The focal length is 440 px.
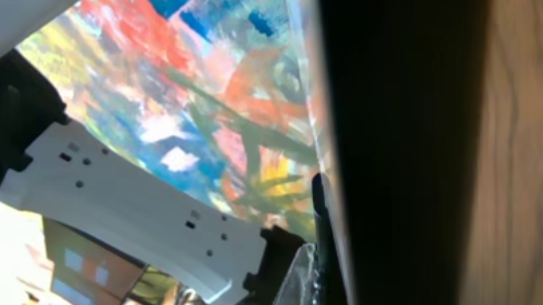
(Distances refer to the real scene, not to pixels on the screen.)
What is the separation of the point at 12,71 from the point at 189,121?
89.4 centimetres

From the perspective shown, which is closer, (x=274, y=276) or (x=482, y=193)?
(x=274, y=276)

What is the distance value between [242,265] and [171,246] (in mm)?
59

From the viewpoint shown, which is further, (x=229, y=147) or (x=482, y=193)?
(x=229, y=147)

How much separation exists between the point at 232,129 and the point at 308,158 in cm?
22.4

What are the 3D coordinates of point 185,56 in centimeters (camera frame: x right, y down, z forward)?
(-20.4, -23.0, 105.8)

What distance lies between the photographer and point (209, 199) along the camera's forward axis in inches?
60.23

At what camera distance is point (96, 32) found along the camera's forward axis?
3.589ft

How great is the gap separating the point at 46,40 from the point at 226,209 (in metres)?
0.743

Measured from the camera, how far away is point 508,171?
385 millimetres

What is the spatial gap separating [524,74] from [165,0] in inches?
30.09

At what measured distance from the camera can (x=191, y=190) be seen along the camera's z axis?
1518 millimetres

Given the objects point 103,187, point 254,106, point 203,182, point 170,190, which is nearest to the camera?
point 103,187

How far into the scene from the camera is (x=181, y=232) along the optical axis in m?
0.364

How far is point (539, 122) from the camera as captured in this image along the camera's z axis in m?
0.375

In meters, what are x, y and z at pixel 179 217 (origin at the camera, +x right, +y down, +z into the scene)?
(-0.072, 0.052, 0.368)

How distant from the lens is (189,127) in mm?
1268

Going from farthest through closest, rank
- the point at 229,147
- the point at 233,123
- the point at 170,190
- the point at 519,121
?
the point at 229,147
the point at 233,123
the point at 519,121
the point at 170,190

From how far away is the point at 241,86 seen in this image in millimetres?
1073

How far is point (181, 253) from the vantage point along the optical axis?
1.175 ft

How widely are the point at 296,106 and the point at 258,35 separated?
21.0cm

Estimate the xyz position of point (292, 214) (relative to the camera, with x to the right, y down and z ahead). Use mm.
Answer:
(72, 200, 1437)

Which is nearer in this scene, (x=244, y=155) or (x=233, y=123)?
(x=233, y=123)
